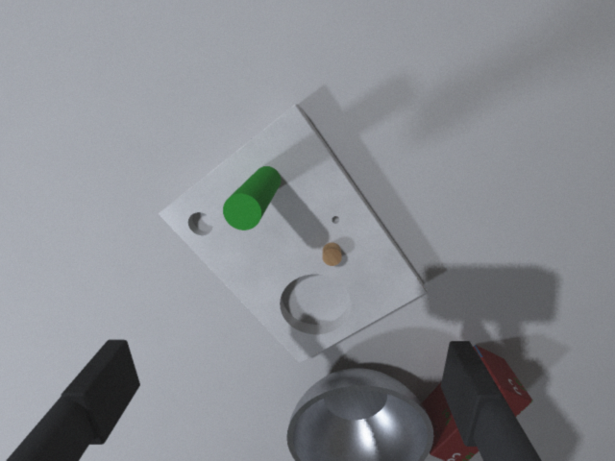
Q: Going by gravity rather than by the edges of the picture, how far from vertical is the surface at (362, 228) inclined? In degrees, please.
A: about 90 degrees
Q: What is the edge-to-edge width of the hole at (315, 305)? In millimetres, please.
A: about 45 mm
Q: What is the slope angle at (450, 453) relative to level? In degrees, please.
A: about 0 degrees
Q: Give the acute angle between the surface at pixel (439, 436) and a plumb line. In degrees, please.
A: about 1 degree
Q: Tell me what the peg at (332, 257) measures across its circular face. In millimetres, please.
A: about 11 mm
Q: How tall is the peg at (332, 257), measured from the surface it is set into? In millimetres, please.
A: about 8 mm
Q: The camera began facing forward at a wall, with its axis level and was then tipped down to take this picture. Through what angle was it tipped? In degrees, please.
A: about 68 degrees
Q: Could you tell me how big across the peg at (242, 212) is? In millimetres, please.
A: about 15 mm
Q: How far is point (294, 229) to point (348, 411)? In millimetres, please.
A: about 160 mm
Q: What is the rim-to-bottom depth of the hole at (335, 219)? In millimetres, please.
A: about 4 mm
